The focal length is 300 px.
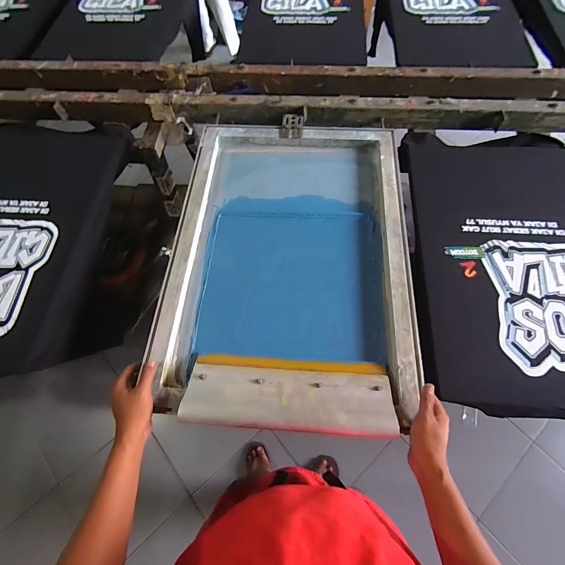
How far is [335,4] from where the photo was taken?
3.342ft

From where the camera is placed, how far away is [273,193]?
2.330 feet

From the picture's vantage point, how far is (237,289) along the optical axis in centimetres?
61.0

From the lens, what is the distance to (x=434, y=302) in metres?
0.59

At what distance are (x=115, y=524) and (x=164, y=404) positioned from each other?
0.15 m

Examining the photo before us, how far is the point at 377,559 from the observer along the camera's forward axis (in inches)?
11.53

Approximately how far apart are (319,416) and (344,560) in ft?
0.60

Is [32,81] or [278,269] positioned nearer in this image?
[278,269]

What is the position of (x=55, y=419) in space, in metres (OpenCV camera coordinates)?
(-1.114, 0.672, 1.493)

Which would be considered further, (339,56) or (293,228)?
(339,56)

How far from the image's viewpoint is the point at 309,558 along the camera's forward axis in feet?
0.94

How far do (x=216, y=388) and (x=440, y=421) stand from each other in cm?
35.0

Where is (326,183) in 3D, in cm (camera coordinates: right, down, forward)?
(10.3, -23.4, 71.9)

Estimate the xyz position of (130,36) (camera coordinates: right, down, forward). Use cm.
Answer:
(-53.0, -85.5, 106.1)

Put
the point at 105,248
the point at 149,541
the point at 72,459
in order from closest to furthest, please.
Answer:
the point at 149,541
the point at 105,248
the point at 72,459

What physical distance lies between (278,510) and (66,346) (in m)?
0.53

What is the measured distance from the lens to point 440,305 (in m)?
0.58

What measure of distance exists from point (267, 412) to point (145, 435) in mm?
195

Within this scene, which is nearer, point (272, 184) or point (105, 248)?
point (272, 184)

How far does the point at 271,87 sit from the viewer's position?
2.798ft

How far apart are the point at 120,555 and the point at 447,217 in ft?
2.62

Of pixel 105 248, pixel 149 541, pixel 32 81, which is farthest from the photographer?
pixel 105 248

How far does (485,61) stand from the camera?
0.91 meters
